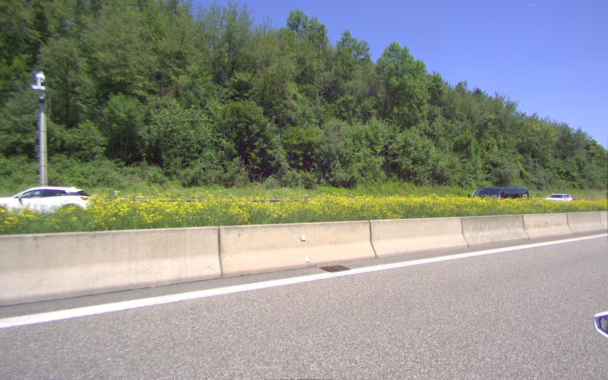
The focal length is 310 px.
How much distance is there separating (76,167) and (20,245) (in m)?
28.1

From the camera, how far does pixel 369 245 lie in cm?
716

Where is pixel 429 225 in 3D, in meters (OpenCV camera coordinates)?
(3.30, 0.86, 8.37)

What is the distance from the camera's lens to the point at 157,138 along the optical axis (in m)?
32.4

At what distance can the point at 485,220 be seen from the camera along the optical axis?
32.2 feet

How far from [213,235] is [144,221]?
1122mm

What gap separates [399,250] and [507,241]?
4311 mm

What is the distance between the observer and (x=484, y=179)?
56.8m

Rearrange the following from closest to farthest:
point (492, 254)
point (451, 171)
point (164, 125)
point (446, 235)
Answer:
point (492, 254)
point (446, 235)
point (164, 125)
point (451, 171)

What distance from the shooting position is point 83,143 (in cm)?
2782

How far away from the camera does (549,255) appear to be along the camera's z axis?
747 cm

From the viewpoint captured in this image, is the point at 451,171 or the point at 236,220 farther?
the point at 451,171

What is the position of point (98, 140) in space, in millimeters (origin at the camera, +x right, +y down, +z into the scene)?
(-19794, -4710, 29633)

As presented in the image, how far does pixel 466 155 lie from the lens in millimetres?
56214

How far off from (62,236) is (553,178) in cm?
9938

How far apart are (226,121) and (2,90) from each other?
763 inches

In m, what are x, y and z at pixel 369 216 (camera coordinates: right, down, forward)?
(1.52, 0.56, 7.55)

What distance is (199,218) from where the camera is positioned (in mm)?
5663

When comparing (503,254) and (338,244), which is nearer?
(338,244)

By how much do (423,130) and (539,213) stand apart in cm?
5723

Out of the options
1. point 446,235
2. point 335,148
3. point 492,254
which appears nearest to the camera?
point 492,254

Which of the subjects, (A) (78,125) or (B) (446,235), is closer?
(B) (446,235)

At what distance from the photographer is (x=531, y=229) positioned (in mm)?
11123
